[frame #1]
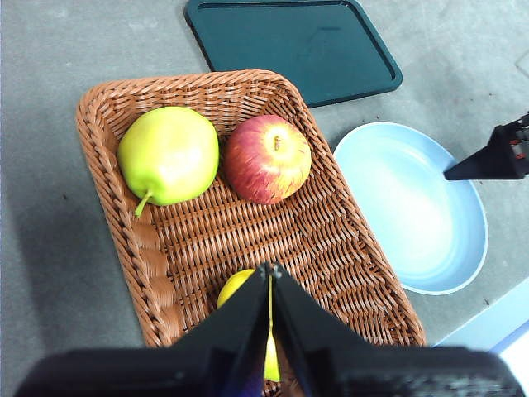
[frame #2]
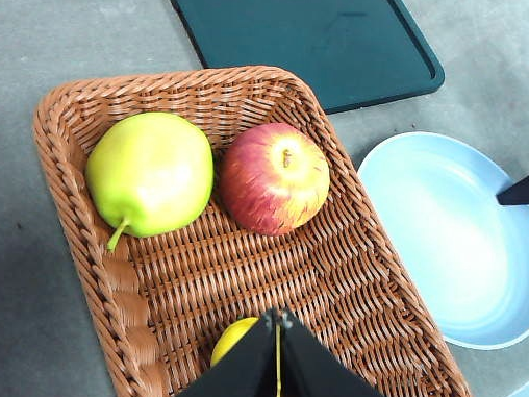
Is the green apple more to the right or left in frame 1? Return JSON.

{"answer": "left"}

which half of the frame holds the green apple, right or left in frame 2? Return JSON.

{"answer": "left"}

